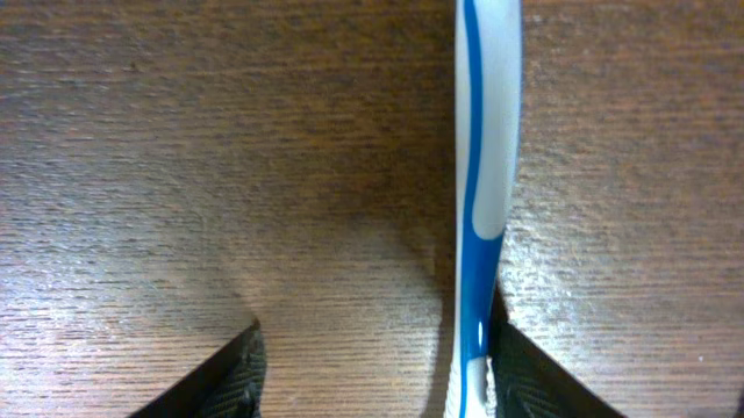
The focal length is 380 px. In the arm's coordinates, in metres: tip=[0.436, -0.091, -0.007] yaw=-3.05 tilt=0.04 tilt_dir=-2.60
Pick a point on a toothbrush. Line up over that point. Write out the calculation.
Toothbrush: at (489, 17)
Where the gripper would land: (367, 341)
Offset right in the image ≈ 0.020 m
Offset up in the image ≈ 0.073 m
Image right, in the arm's axes = (cos(yaw), sin(yaw)) = (cos(-3.05), sin(-3.05)) = (-0.996, -0.091)
Image up, in the arm's axes = (-sin(yaw), cos(yaw)) = (0.091, -0.996)
Move = offset right · image right + offset up · image up = 0.020 · (-0.996, -0.091) + 0.073 · (0.091, -0.996) = (-0.013, -0.075) m
Goal = tip + move = (0.436, -0.091) + (-0.013, -0.075) = (0.423, -0.166) m
Length of the move = √((-0.013)² + (-0.075)²) = 0.076 m
Lined up before the move (within 0.02 m)? 0.076 ≥ 0.02, so no
